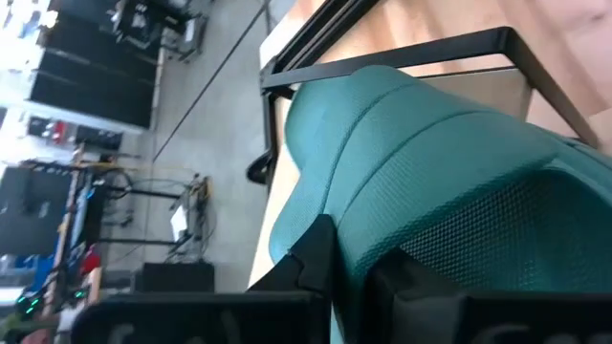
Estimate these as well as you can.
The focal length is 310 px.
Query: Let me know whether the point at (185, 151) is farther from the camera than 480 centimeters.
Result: No.
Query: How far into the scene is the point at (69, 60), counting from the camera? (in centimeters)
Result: 433.9 centimeters.
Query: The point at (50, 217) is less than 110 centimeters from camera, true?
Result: No.
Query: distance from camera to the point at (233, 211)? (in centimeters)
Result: 259.7 centimeters.
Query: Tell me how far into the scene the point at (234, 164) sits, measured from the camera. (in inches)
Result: 107.5 inches.
